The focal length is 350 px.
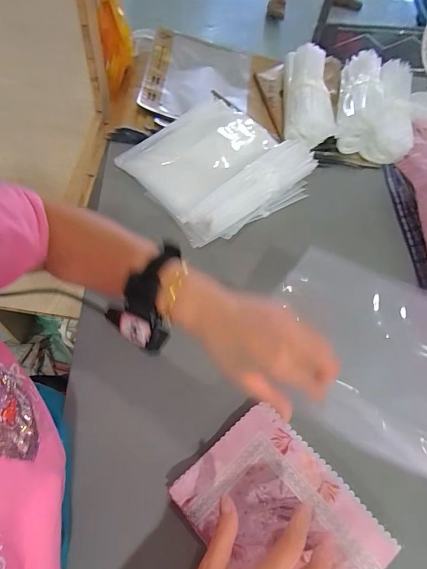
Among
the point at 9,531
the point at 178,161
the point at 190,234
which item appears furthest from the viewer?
the point at 178,161

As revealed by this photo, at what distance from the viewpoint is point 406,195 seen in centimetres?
63.0

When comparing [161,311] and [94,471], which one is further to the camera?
[94,471]

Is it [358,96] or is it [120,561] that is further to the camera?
[358,96]

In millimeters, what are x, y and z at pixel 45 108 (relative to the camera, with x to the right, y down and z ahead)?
(-366, -375, 764)

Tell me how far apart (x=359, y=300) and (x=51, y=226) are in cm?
32.8

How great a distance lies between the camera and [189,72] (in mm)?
757

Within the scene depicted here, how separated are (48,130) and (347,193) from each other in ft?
2.165

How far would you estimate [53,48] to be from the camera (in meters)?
0.659

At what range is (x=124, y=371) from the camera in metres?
0.451

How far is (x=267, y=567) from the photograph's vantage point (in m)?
0.270

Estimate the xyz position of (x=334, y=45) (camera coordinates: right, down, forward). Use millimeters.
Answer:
(390, -781, 1284)

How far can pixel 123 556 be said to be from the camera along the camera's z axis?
34.5 cm

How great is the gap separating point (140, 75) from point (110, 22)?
11.0 centimetres

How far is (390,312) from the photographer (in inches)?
14.66

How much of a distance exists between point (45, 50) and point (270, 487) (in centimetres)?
80.8

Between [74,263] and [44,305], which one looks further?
[44,305]

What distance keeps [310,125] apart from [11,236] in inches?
21.04

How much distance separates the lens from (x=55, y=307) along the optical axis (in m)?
0.828

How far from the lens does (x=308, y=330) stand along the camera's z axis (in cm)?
32.9

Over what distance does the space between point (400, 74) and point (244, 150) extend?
15.20 inches

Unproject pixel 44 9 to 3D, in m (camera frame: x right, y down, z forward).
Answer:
(-0.281, -0.446, 0.595)

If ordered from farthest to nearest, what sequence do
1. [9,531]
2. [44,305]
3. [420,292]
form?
[44,305] > [420,292] > [9,531]
